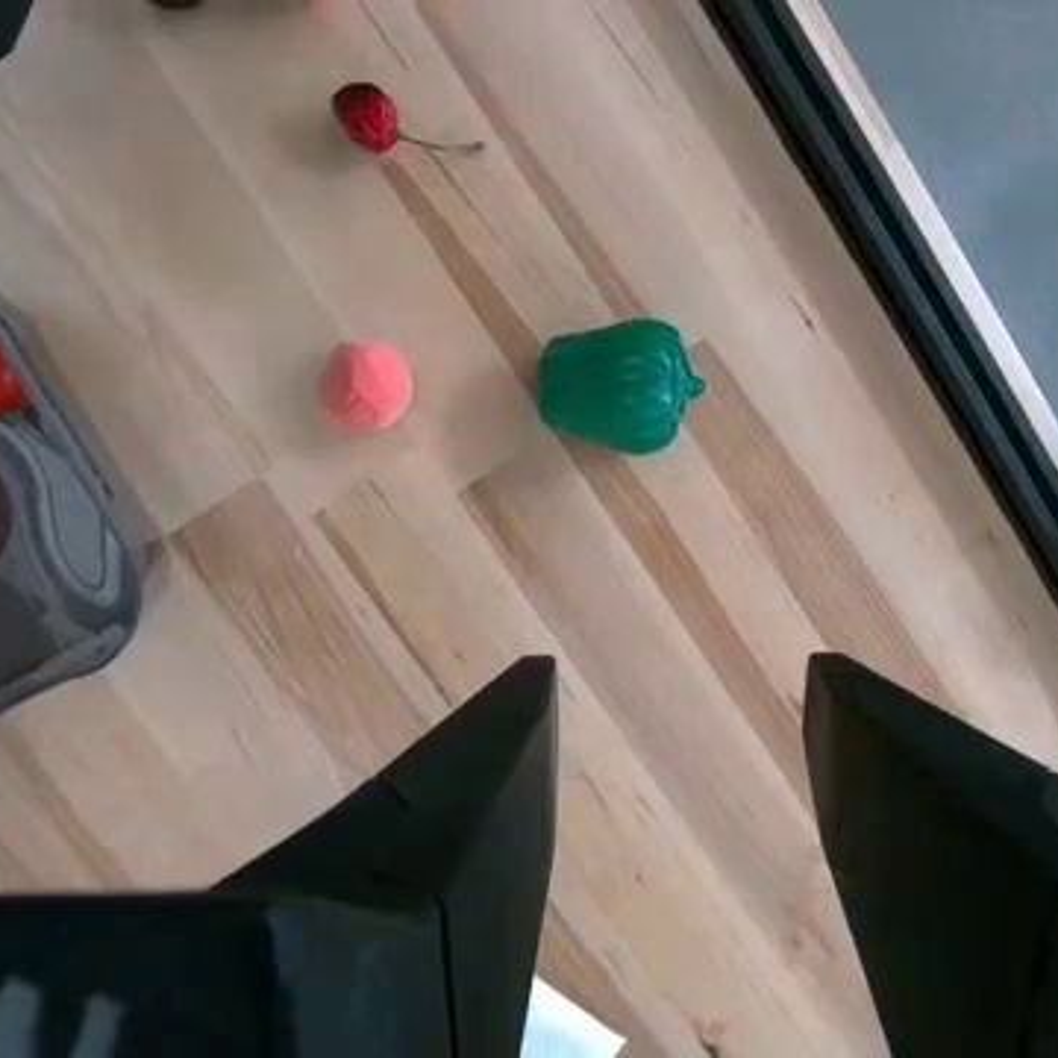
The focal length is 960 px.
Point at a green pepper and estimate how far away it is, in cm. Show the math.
Position in the image: (621, 383)
Edge pixels: (536, 387), (703, 387)
Size in the image = 703 - 536 = 167 px
True size ≈ 5.9 cm
Distance = focal length × true size / size in the image = 960 × 5.9 / 167 = 33.9 cm
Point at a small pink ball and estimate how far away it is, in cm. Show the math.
Position in the image: (368, 383)
Edge pixels: (321, 387), (412, 387)
Size in the image = 412 - 321 = 91 px
True size ≈ 3.1 cm
Distance = focal length × true size / size in the image = 960 × 3.1 / 91 = 32.7 cm
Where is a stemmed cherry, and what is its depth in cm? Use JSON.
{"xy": [368, 119], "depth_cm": 32.6}
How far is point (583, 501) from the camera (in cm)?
36.3
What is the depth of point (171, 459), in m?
0.33
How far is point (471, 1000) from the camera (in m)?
0.07
